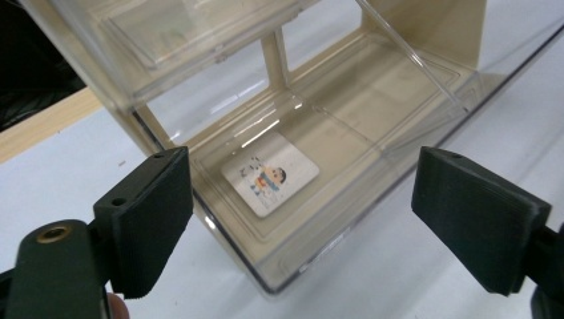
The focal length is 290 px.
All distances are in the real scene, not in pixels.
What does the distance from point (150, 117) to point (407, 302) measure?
217 mm

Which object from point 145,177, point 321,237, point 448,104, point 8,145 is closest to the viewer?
point 145,177

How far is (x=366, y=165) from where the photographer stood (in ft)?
0.734

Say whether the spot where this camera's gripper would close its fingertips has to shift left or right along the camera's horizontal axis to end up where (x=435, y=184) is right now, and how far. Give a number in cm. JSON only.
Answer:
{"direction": "right", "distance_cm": 3.8}

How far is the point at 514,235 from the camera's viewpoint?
6.5cm

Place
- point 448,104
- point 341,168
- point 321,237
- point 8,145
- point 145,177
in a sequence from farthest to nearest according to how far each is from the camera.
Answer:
point 8,145, point 448,104, point 341,168, point 321,237, point 145,177

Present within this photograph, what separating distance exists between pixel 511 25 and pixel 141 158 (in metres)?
0.401

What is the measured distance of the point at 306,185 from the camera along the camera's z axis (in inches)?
8.61

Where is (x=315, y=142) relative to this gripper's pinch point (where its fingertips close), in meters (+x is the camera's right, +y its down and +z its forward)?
(0.018, -0.016, 0.130)

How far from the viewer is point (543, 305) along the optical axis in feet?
0.201

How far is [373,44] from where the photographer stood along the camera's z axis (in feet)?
1.018

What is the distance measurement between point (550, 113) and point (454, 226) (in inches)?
9.01

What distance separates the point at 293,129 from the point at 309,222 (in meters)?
0.087

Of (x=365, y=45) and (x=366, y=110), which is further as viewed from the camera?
(x=365, y=45)

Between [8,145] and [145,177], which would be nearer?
[145,177]

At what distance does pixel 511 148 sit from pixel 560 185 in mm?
38

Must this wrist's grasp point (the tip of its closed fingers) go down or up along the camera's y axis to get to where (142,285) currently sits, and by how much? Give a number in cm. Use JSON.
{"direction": "down", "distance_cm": 3.0}

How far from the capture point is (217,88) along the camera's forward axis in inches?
12.19

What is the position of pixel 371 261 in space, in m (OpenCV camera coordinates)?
(0.057, 0.064, 0.183)

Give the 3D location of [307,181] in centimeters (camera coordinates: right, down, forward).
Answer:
(2.0, 1.6, 22.0)

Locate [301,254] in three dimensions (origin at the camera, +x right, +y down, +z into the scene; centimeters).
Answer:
(1.3, 6.3, 19.2)

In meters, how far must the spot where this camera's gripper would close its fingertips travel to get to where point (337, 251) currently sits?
0.101

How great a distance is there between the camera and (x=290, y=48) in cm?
33.6

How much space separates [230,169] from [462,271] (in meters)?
0.173

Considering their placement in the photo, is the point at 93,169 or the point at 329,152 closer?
the point at 329,152

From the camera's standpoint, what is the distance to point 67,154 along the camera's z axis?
0.923ft

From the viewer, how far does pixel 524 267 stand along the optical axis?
0.215ft
